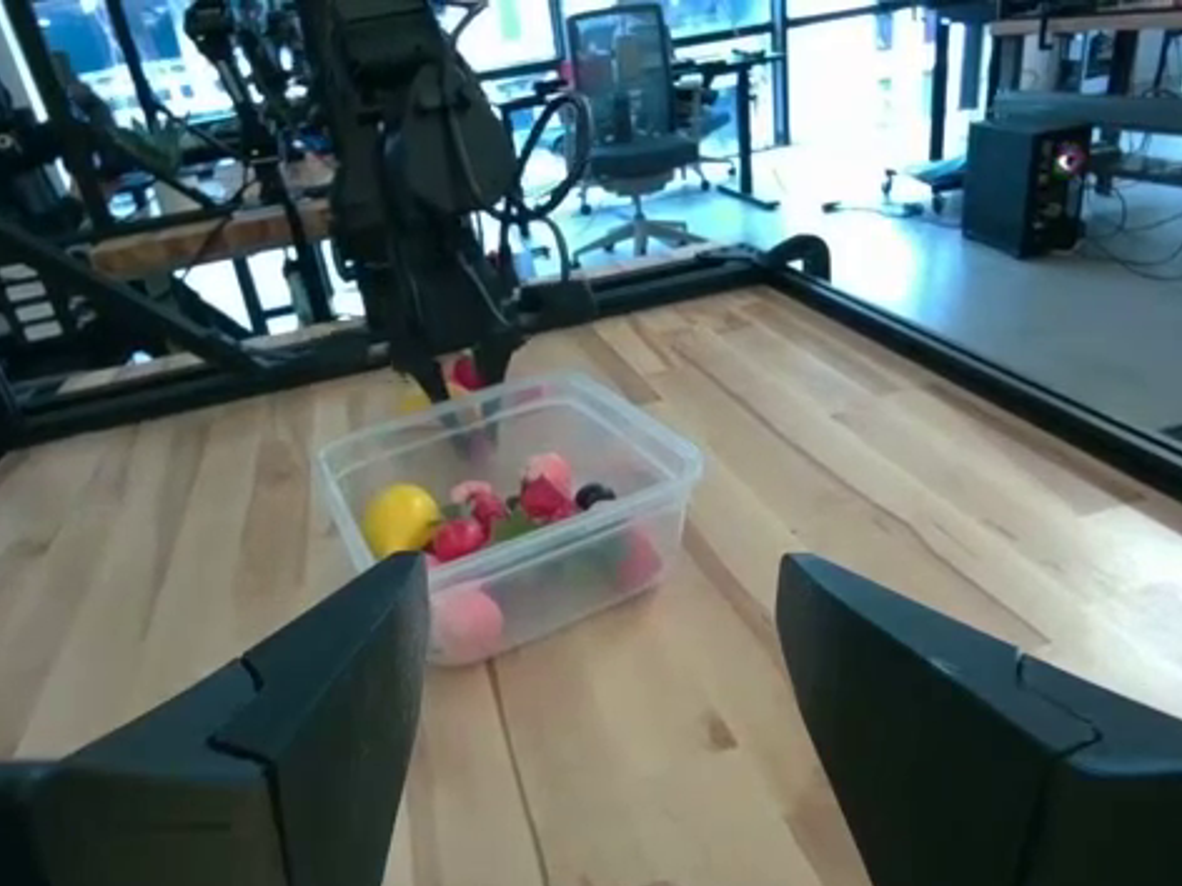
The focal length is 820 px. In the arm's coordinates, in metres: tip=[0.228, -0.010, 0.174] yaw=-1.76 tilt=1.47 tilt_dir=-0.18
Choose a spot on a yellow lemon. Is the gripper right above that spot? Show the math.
Yellow lemon: pixel (404, 511)
Where the gripper would land: below the image
Gap right in the image: about -0.108 m
Gap up in the image: about 0.282 m
Image right, in the arm's axes = (cos(yaw), sin(yaw)) = (cos(-1.76), sin(-1.76)) = (-0.188, -0.982)
Image up, in the arm's axes = (-sin(yaw), cos(yaw)) = (0.982, -0.188)
Move = gap right * image right + gap up * image up = -0.108 * (-0.188, -0.982) + 0.282 * (0.982, -0.188) = (0.297, 0.053) m
New position = tip + move = (0.228, -0.010) + (0.297, 0.053) = (0.525, 0.043) m
Distance to move = sqrt(0.297^2 + 0.053^2) = 0.302 m
Lined up (within 0.02 m)? 0.302 >= 0.02, so no
